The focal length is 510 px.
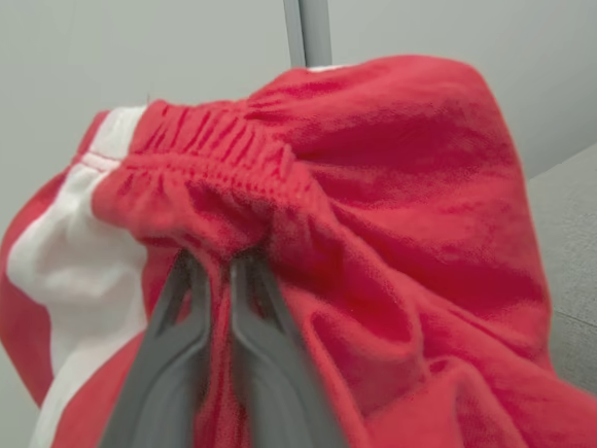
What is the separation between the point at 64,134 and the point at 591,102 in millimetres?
1243

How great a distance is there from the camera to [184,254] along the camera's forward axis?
8.7 centimetres

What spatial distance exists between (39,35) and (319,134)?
0.518 meters

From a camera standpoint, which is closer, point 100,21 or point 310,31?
point 100,21

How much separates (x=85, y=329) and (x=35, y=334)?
1.8 centimetres

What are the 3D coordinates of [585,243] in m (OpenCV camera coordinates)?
(0.268, 0.018, 0.505)

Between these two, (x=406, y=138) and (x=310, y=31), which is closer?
(x=406, y=138)

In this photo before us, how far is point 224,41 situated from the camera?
0.642 meters

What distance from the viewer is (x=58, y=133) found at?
21.22 inches

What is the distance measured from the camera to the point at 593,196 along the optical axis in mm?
579

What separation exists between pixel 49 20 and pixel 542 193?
592 millimetres

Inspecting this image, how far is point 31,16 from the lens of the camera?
491 mm

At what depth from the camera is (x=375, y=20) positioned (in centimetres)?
79.3

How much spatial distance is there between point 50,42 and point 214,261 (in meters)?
0.534

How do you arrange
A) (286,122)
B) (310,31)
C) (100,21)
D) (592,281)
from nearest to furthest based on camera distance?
1. (286,122)
2. (592,281)
3. (100,21)
4. (310,31)

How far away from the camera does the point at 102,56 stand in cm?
54.9

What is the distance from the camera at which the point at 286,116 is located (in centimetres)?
10.2

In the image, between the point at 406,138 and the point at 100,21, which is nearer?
the point at 406,138

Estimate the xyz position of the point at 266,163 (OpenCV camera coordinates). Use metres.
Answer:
(-0.006, -0.011, 0.091)

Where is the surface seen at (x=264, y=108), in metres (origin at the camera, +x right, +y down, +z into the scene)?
(-0.007, -0.024, 0.103)

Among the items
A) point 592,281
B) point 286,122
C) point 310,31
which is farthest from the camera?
point 310,31

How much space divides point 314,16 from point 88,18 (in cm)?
32.8

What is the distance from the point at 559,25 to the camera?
111.2 cm
